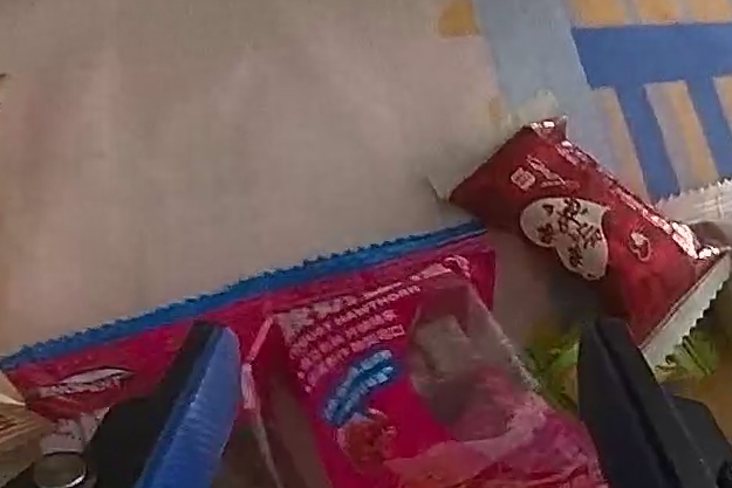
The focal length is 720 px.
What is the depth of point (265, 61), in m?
0.164
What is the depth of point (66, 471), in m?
0.072
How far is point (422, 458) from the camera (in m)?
0.105
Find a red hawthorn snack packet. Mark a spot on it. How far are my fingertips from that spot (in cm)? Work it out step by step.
Where the fingertips would meet: at (408, 337), depth ≈ 13.1 cm
Red hawthorn snack packet: at (538, 185), depth ≈ 14.5 cm
Forward = object depth - fingertip depth = 14.5 - 13.1 = 1.4 cm
Right of the fingertips ≈ 2.6 cm
Down from the fingertips ≈ -2.8 cm
Straight-line distance = √(forward² + right² + down²) = √(1.4² + 2.6² + (-2.8)²) = 4.1 cm
